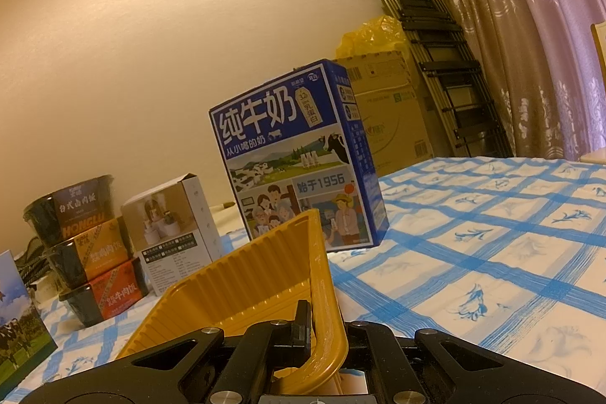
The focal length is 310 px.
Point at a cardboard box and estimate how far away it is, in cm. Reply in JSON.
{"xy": [291, 138], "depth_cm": 44.5}
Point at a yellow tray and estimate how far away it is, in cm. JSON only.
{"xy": [258, 283], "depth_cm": 33.7}
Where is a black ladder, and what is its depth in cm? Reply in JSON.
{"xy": [453, 77], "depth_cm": 141.3}
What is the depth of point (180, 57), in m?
1.13
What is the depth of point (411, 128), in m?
0.96
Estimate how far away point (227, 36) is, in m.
1.18
